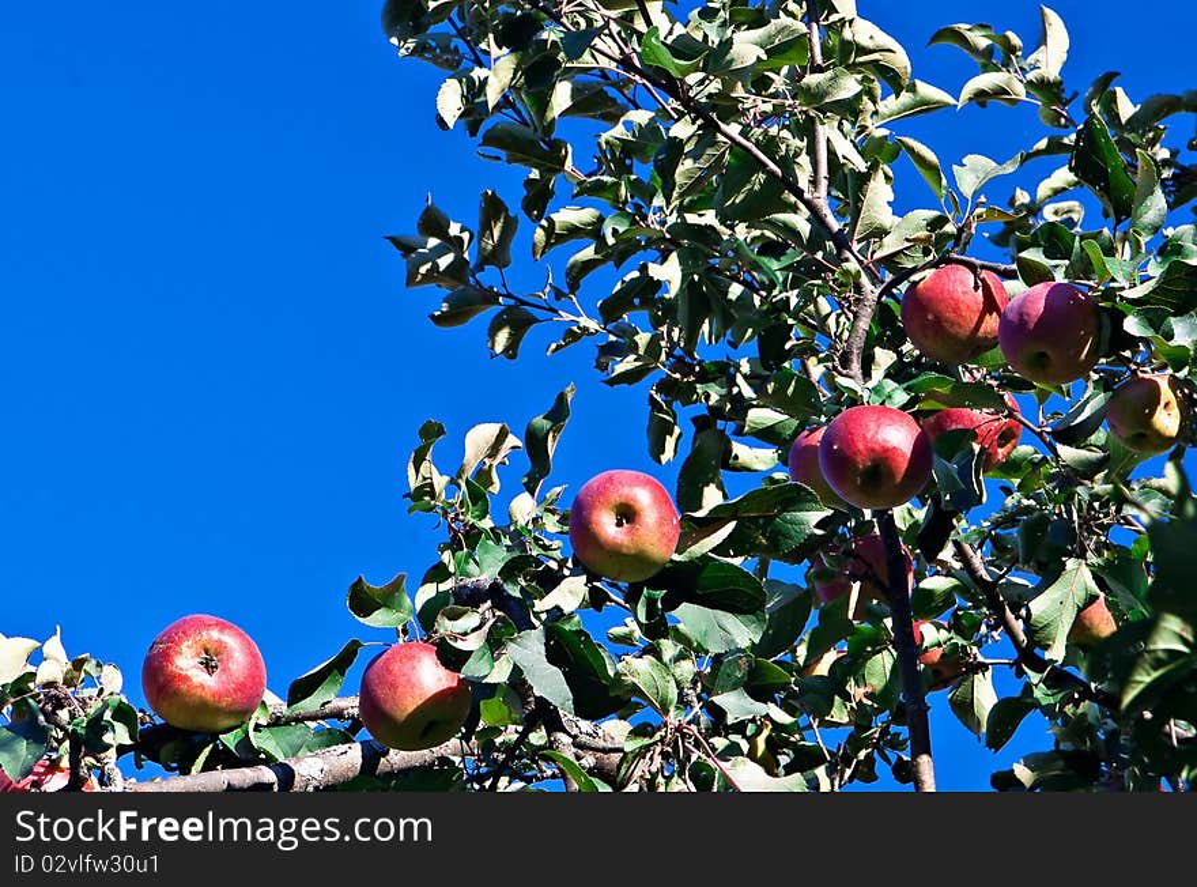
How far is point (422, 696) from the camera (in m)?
4.914
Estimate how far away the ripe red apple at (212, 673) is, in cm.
516.8
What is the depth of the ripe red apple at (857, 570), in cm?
617.2
